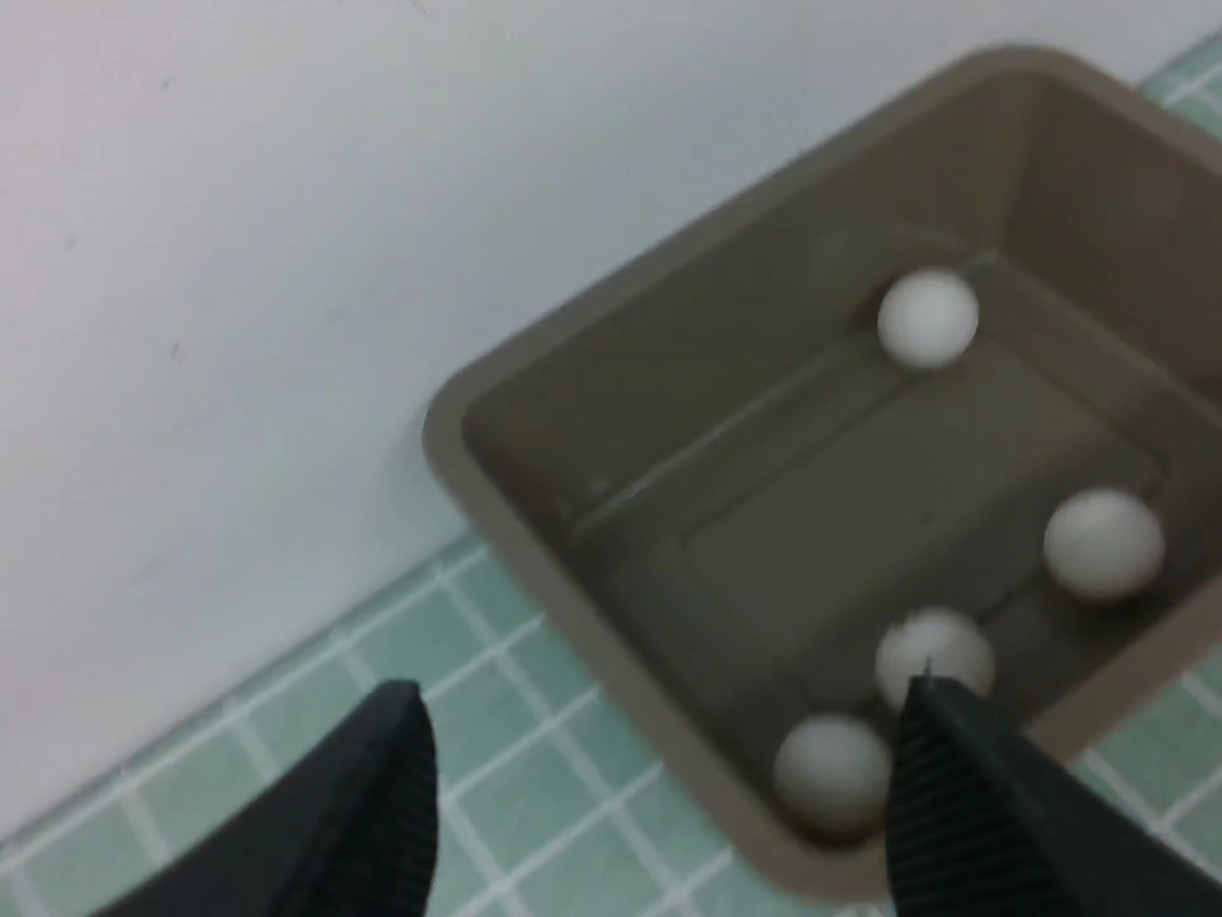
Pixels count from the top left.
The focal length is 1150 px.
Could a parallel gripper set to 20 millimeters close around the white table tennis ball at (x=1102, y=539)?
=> No.
